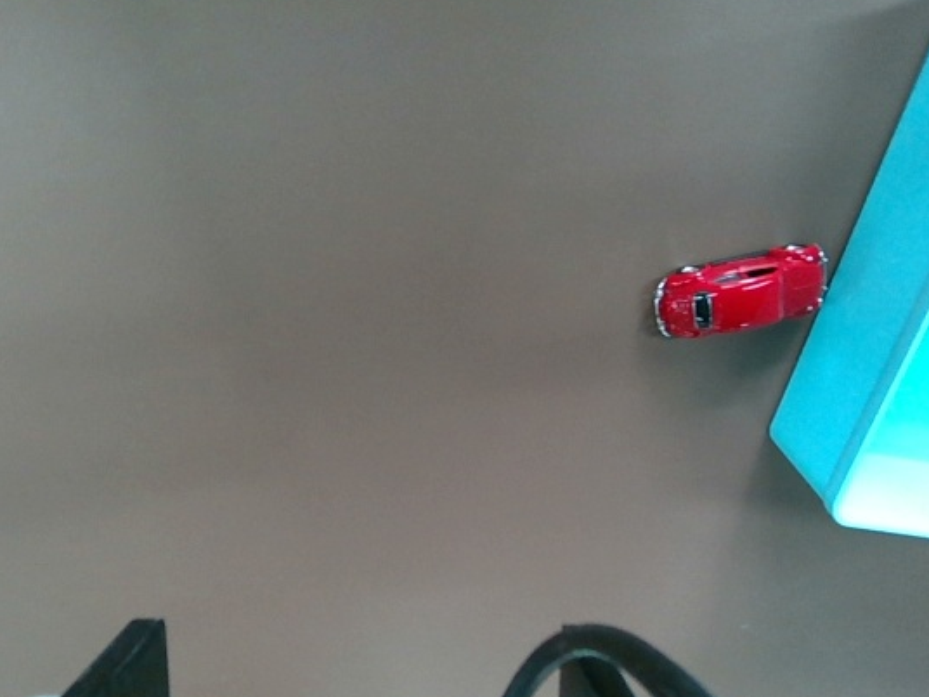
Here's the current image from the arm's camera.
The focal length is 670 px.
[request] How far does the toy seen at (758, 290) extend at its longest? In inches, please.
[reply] 3.8 inches
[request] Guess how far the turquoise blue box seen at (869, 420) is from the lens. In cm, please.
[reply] 36.2 centimetres
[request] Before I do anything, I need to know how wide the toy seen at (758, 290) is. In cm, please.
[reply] 4.2 centimetres
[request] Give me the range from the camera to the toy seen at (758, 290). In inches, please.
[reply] 15.3 inches
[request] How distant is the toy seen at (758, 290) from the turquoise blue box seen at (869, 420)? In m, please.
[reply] 0.092 metres
